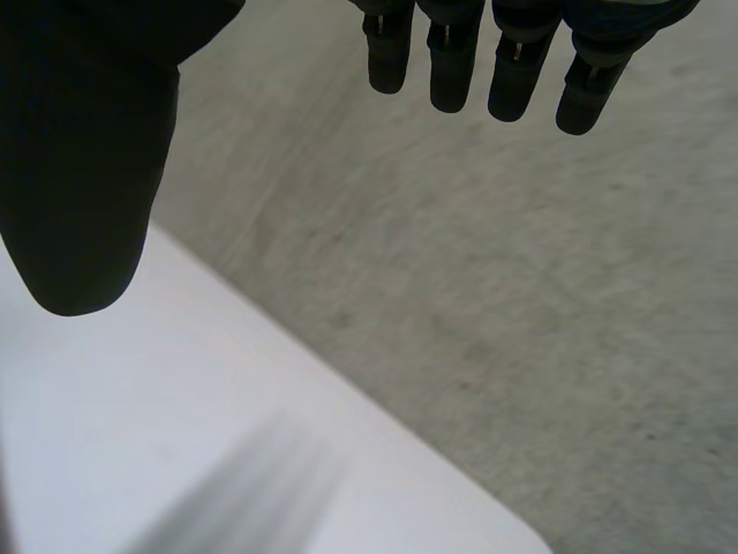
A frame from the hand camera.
Input: Out of point (148, 451) and point (603, 346), which is closer in?
Output: Point (148, 451)
Input: camera-to-point (315, 204) minus camera-to-point (108, 454)?
Output: About 349 mm
Input: Give me the depth of point (368, 211).
Output: About 665 mm
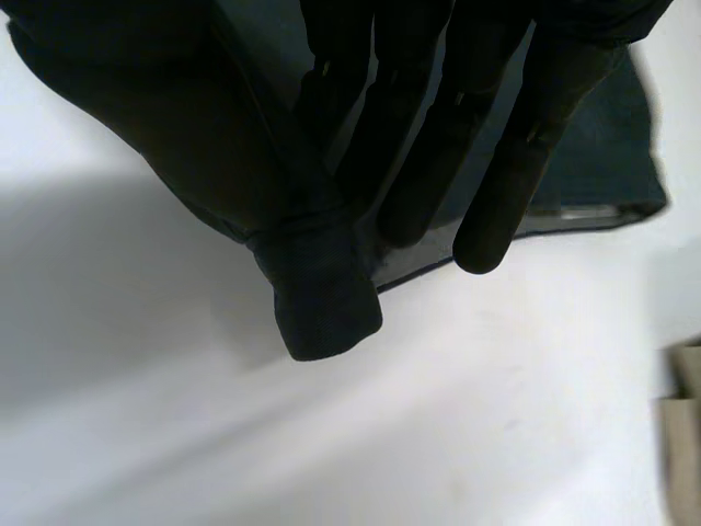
Input: Out of point (587, 317) and point (398, 470), which is closer in?
Output: Point (398, 470)
Input: camera-to-point (679, 345) minus camera-to-point (411, 304)?
Output: About 132 mm
Input: Give me the depth of point (668, 267).
Output: About 390 mm
